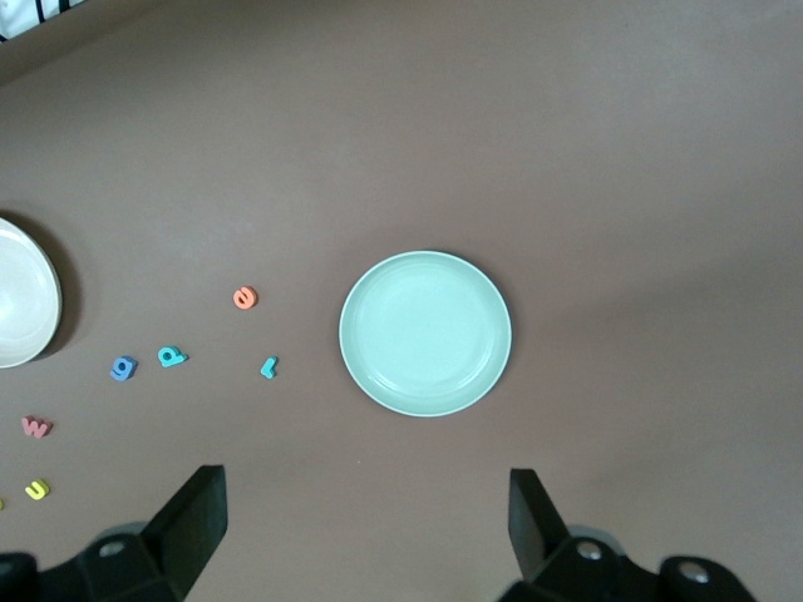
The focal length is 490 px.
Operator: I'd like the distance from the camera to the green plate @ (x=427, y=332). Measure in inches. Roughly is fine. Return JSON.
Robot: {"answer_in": 23}
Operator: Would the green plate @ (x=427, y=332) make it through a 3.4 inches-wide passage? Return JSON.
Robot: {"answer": false}
